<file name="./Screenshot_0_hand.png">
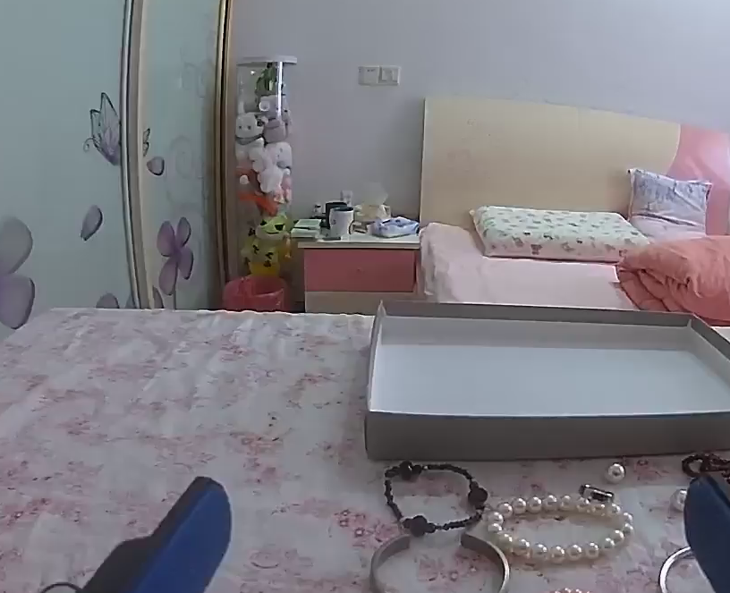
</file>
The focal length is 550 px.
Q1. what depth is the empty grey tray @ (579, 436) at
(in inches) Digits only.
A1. 12.6

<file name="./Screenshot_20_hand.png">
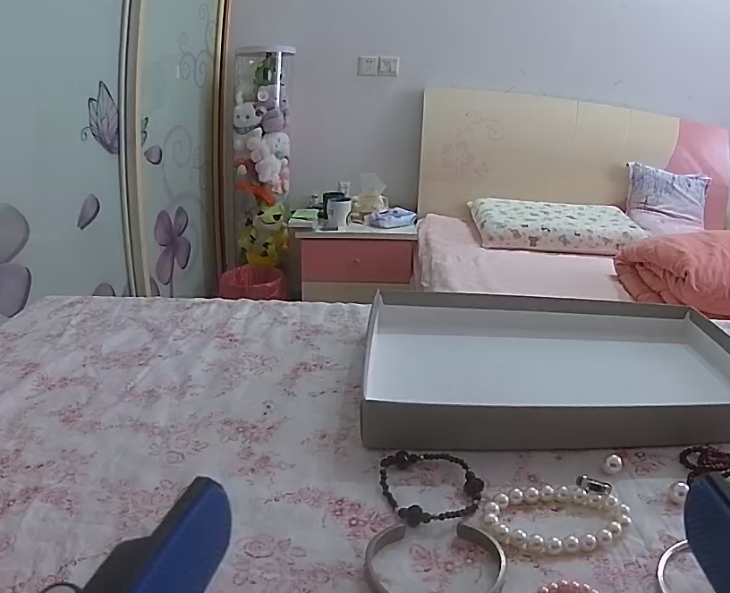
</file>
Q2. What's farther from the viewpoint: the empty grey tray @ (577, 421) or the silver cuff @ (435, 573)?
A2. empty grey tray

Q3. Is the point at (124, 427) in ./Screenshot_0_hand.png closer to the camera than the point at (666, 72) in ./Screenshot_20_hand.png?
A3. yes

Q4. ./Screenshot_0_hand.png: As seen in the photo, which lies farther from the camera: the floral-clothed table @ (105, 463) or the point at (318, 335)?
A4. point at (318, 335)

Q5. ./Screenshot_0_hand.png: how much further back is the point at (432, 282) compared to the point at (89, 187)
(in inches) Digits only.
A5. 18.0

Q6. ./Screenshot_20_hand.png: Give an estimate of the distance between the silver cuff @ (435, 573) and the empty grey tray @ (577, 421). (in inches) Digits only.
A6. 5.5

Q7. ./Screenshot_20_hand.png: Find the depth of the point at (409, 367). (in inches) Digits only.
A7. 17.2

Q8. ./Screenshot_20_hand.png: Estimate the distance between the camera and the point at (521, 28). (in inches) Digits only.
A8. 83.7

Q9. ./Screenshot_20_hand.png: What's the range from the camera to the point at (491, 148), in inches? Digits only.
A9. 88.0

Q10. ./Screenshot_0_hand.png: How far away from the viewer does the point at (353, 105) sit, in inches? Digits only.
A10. 89.6

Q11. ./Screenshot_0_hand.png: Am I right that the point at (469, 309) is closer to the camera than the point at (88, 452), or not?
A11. no

